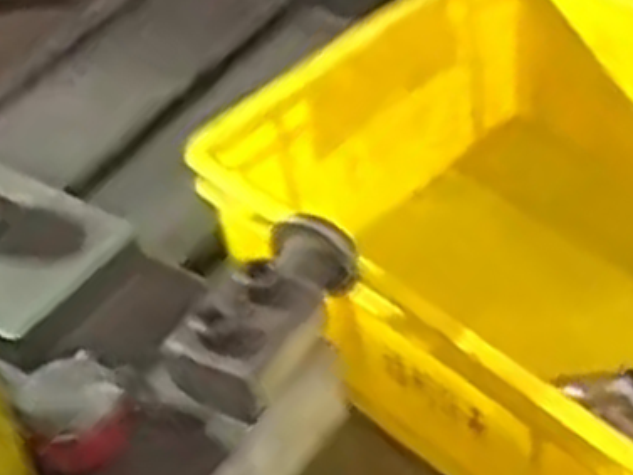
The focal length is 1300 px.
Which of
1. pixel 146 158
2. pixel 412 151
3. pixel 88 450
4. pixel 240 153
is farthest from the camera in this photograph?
pixel 146 158

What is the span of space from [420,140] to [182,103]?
255 millimetres

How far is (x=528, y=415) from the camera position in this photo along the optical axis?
55.3 centimetres

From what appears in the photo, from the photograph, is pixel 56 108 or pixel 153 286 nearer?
pixel 153 286

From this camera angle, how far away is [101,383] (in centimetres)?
53.5

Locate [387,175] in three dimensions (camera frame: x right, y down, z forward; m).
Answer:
(0.042, -0.037, 0.770)

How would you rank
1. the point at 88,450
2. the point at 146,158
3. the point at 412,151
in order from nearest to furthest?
the point at 88,450 < the point at 412,151 < the point at 146,158

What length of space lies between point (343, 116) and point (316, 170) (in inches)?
1.47

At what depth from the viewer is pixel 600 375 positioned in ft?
2.336

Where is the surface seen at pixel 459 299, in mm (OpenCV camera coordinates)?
(82, 36, 743)

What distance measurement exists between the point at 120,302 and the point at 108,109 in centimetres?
40.0

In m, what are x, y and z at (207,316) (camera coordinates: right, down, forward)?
(-0.044, 0.032, 0.531)

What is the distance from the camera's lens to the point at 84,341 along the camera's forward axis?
22.98 inches

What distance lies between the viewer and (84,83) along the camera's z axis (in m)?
0.975

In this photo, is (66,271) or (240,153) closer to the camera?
(66,271)

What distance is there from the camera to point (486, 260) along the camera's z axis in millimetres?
762

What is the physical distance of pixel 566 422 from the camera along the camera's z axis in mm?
531

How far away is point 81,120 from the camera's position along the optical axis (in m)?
0.972

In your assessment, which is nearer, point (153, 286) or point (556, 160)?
point (153, 286)

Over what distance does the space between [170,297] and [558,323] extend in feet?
0.775

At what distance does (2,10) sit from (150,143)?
148 millimetres

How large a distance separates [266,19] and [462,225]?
278 millimetres

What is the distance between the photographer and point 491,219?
783 mm
